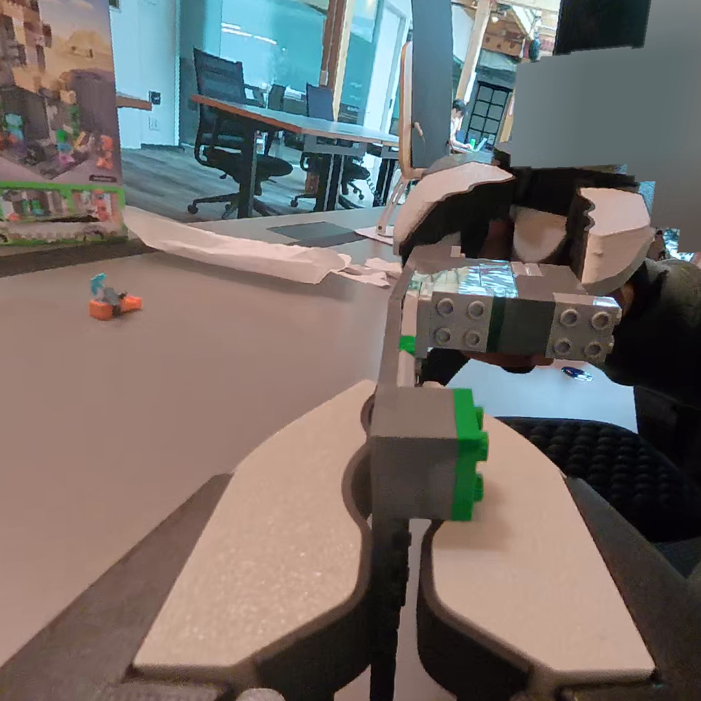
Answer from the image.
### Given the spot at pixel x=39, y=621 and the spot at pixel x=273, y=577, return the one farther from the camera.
spot at pixel x=39, y=621

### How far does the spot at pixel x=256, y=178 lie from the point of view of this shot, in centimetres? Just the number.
386.6

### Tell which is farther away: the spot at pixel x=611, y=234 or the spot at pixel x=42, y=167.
spot at pixel x=42, y=167

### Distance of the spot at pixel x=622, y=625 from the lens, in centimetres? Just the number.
6.0

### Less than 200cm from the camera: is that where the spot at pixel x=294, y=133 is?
No.

